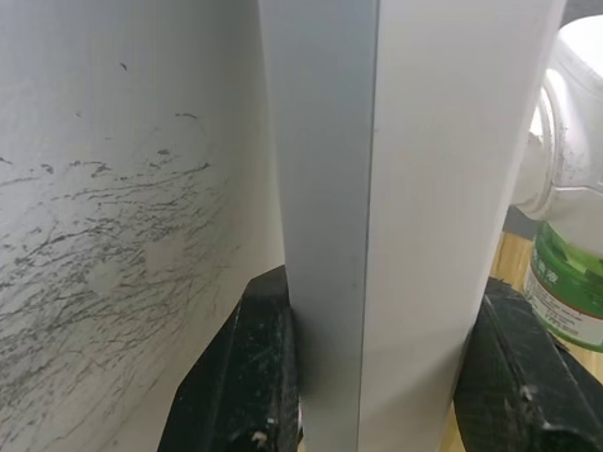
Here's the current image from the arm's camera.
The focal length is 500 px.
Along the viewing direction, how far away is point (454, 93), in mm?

56 millimetres

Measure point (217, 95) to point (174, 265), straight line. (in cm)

3.4 centimetres

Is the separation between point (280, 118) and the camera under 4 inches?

yep

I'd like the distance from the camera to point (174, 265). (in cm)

10.1 centimetres

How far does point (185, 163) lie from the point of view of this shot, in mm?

91 millimetres

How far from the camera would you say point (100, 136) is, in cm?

7.5 centimetres

